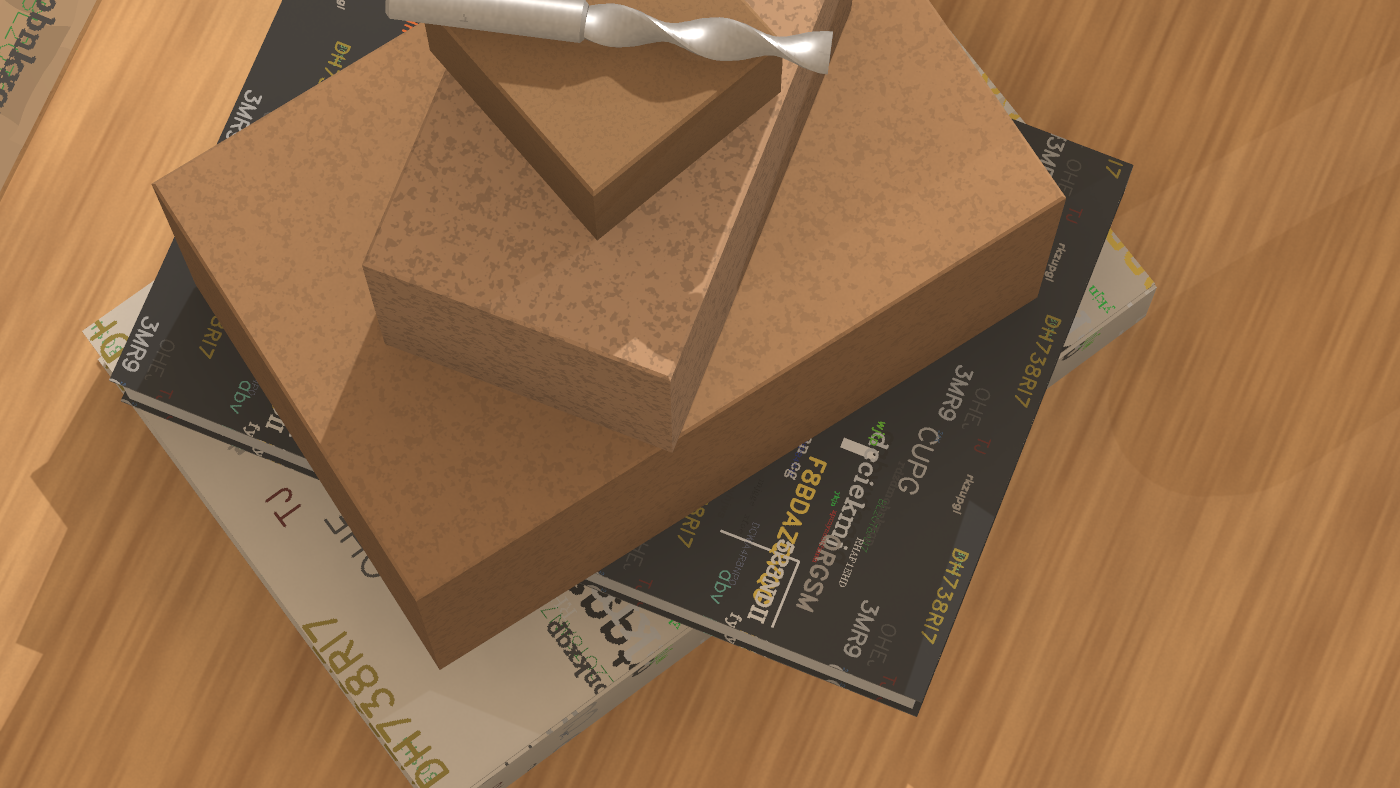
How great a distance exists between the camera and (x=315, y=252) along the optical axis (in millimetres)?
994

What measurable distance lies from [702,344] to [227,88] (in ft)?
0.843

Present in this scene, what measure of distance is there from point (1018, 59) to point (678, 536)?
0.189 m

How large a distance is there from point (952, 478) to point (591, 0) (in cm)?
22.6

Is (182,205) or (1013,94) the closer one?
(182,205)

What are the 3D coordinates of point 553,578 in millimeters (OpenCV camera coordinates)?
(-38, 48, 1041)

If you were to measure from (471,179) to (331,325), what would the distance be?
0.267ft

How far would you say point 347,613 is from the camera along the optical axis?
3.569 ft

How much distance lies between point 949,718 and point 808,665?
5.4 centimetres

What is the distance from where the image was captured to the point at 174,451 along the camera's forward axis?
1.099 metres

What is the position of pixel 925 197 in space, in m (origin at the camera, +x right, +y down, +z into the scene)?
(0.056, -0.049, 0.997)

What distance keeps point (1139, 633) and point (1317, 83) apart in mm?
171

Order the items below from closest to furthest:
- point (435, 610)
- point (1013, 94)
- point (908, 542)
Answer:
1. point (435, 610)
2. point (908, 542)
3. point (1013, 94)

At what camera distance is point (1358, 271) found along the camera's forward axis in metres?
1.144

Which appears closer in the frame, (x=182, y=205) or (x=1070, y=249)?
(x=182, y=205)

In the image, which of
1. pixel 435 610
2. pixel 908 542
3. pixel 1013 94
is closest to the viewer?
pixel 435 610

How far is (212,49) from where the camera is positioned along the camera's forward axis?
1.161m

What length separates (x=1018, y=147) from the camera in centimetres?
100.1

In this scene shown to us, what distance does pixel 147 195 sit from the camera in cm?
115.0

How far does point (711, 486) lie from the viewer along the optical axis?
3.461 feet

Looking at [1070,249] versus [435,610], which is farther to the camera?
[1070,249]

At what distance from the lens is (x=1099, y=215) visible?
109.2 cm

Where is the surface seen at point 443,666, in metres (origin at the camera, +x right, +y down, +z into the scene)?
(-0.068, 0.072, 1.058)
